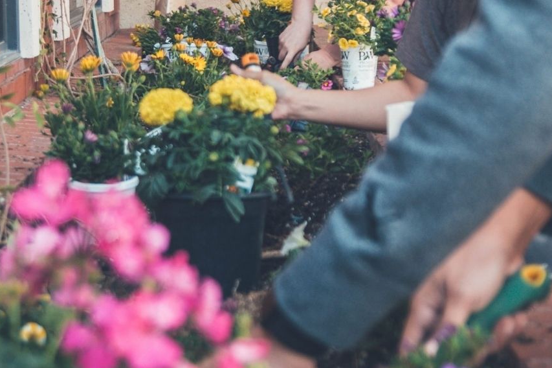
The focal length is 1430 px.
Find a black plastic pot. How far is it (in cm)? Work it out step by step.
Position in the image: (217, 237)
Opposite edges: (158, 203), (259, 262)
Size in the image = sqrt((259 - 158)^2 + (262 - 203)^2) = 117 px
True size ≈ 21.8 cm
Depth = focal length * true size / size in the image = 1430 * 21.8 / 117 = 266.4 cm
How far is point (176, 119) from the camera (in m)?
2.694
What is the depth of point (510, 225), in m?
1.977
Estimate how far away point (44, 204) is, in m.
1.730
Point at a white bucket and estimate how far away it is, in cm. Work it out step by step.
Position in the image: (107, 186)
Opposite edges: (70, 186), (139, 183)
Size in the image = sqrt((139 - 70)^2 + (186 - 183)^2) = 69 px
True size ≈ 13.0 cm
Depth = focal length * true size / size in the image = 1430 * 13.0 / 69 = 269.4 cm
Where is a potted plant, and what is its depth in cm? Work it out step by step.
Position in the image: (213, 174)
Opposite edges: (211, 86), (226, 291)
Size in the image = sqrt((226 - 211)^2 + (291 - 86)^2) = 206 px
True size ≈ 38.4 cm
Depth = focal length * true size / size in the image = 1430 * 38.4 / 206 = 266.6 cm
